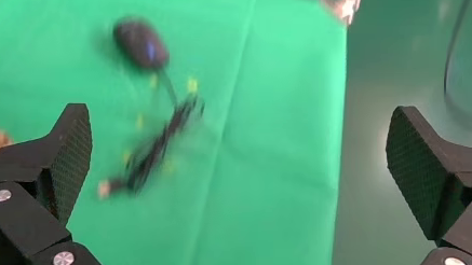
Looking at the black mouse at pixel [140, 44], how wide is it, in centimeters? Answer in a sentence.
I'd say 5.0 cm.
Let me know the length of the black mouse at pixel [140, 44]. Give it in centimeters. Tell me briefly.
Around 8.9 cm, longest side.
